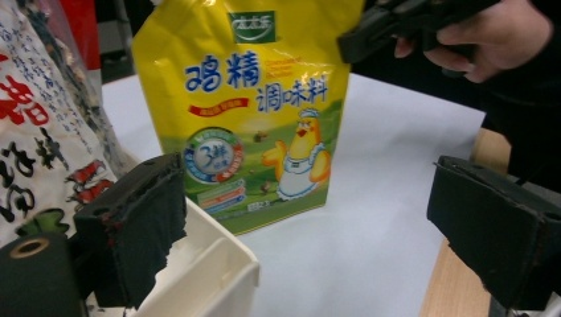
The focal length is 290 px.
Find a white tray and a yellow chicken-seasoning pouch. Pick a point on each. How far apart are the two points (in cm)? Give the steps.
White tray: at (218, 278), depth ≈ 18.8 cm
Yellow chicken-seasoning pouch: at (257, 86), depth ≈ 19.1 cm
Gap in the image plane ≈ 12.9 cm
Depth gap = 19.1 − 18.8 = 0.3 cm
Total distance = √(gap in the image plane² + depth gap²) = √(12.9² + 0.3²) = 12.9 cm
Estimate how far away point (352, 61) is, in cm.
21.4
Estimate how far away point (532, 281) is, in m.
0.063
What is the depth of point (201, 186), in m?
0.211
